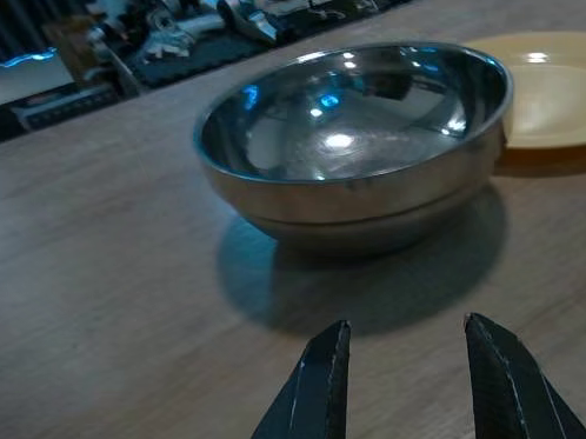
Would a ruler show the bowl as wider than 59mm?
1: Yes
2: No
1
